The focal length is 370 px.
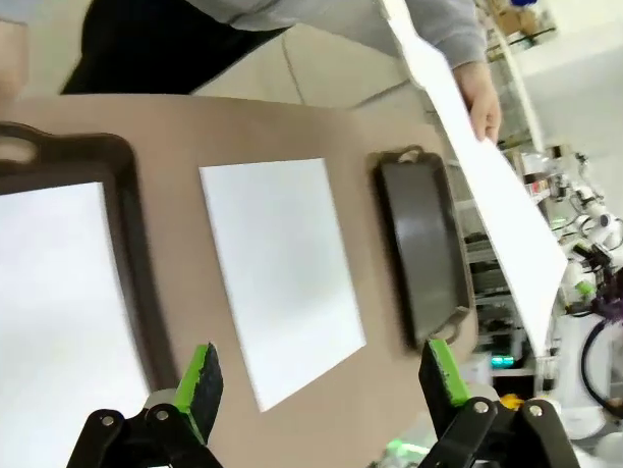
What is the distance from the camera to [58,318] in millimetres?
262

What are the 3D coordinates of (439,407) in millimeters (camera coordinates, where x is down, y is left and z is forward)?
(58, -43, 109)

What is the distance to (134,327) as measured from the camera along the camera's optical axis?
1.027 ft

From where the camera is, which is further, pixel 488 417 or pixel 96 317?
pixel 96 317

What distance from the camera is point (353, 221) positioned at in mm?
586

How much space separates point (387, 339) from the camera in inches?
23.93

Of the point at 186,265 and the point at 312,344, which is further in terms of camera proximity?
the point at 312,344

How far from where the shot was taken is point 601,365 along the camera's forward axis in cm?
170.9

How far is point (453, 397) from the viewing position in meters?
0.099

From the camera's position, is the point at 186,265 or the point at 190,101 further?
the point at 190,101

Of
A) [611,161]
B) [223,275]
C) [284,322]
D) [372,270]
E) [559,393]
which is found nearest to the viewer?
[223,275]

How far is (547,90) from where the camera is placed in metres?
3.687

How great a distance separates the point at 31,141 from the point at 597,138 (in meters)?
5.446

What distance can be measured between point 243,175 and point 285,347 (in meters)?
0.220

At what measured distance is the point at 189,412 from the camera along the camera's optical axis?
9.6 centimetres

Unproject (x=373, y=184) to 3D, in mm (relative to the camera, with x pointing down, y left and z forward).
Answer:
(-89, -110, 644)

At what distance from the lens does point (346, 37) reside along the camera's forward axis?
7.849 feet

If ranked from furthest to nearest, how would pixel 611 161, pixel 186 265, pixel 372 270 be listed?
1. pixel 611 161
2. pixel 372 270
3. pixel 186 265

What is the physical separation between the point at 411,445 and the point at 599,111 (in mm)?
4977

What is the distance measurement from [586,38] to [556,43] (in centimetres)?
38.3

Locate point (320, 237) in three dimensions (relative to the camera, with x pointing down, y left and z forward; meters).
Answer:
(0.004, -0.012, 0.523)

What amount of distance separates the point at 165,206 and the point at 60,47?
1.206 m

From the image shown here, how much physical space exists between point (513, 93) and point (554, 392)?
2.526 metres
